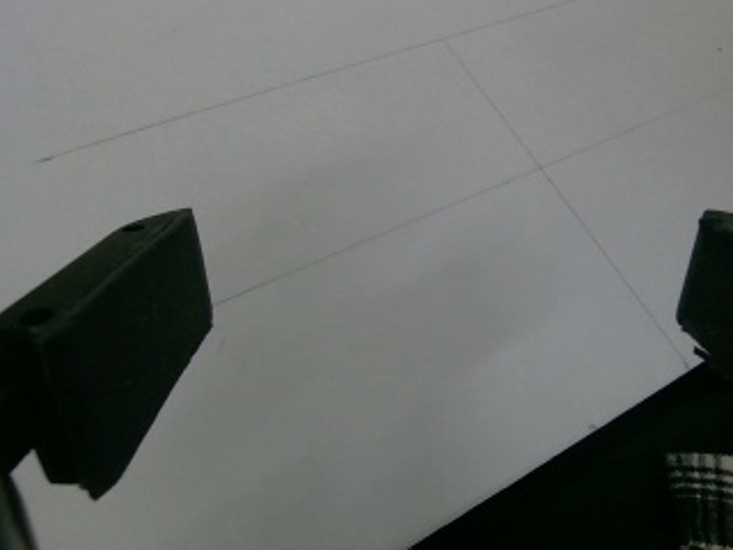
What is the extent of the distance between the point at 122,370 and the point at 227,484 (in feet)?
0.368

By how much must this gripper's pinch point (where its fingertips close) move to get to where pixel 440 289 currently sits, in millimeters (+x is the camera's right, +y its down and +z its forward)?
(16, 11, 93)

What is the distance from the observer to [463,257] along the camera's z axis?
206 millimetres

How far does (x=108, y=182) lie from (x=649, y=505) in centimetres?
24.7

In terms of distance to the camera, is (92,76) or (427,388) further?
(92,76)

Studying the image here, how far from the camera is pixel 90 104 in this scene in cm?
23.6

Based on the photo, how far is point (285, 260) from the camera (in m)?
0.204

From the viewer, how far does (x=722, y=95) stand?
251 mm

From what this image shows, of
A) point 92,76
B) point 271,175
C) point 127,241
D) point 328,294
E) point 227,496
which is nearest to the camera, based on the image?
point 127,241

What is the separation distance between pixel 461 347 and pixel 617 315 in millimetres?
68

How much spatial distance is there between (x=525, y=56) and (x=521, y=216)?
0.102 meters

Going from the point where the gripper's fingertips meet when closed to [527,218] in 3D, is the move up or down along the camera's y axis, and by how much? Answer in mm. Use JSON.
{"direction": "up", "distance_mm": 20}

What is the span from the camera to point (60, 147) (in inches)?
8.84

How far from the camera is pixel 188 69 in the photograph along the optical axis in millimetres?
246

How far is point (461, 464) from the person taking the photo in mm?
172

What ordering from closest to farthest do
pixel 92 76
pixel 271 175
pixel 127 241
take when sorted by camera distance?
pixel 127 241
pixel 271 175
pixel 92 76

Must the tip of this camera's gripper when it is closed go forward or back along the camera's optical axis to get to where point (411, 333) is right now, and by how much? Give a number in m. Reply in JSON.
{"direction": "forward", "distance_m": 0.085}

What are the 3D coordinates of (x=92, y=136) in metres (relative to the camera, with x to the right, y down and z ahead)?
(-0.119, -0.061, 0.228)

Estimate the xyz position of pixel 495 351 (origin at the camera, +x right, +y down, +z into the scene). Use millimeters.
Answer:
(50, 30, 189)

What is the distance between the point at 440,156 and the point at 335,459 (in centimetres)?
13.8

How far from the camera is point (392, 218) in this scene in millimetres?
213

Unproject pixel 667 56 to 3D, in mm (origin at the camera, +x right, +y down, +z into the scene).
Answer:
(169, -123, 262)

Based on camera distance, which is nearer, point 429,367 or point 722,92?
point 429,367

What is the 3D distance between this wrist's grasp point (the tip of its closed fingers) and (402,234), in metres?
0.104

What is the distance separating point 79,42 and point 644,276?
285 mm

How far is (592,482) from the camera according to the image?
0.171 metres

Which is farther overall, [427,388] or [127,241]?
[427,388]
